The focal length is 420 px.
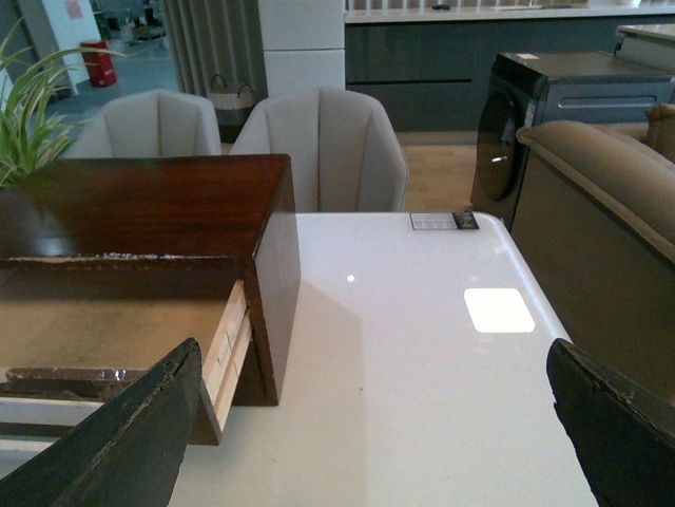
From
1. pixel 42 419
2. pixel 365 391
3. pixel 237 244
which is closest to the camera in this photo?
pixel 42 419

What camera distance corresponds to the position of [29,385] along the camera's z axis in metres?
0.296

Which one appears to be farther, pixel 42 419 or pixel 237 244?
pixel 237 244

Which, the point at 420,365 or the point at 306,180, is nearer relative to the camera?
the point at 420,365

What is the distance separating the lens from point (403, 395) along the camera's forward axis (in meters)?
0.514

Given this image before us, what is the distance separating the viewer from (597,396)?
0.082 metres

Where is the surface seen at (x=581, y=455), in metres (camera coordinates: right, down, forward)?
(0.052, 0.042, 0.088)

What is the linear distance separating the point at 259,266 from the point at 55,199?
0.291 m

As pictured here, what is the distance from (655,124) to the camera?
4.516 feet

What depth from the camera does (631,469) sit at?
75 mm

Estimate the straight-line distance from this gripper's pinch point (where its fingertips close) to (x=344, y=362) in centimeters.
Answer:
47.3

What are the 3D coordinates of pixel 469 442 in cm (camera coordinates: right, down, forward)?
(14.6, 20.3, 46.1)

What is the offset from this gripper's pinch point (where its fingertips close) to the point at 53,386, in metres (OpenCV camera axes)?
(-0.209, 0.068, 0.194)

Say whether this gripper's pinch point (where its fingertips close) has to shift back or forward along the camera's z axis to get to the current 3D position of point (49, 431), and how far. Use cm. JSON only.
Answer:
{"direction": "forward", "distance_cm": 21.6}

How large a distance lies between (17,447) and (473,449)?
41.1cm

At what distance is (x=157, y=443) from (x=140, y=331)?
0.383m

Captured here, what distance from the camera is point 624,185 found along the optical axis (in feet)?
3.736

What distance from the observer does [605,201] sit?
118.6cm

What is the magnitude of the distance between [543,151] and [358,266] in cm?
113.3

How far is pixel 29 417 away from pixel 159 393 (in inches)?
12.41

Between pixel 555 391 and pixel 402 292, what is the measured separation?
0.593m

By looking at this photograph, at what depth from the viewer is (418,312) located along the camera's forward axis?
64.6 cm

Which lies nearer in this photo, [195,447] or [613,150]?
[195,447]

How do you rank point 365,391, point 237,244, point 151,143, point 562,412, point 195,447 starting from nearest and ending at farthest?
point 562,412, point 237,244, point 195,447, point 365,391, point 151,143

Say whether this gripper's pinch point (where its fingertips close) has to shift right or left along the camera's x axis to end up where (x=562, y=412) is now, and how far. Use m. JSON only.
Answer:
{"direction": "right", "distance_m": 0.043}

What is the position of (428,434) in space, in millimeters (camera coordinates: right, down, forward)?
(102, 198, 469)

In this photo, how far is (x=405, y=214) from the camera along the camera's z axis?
2.954 ft
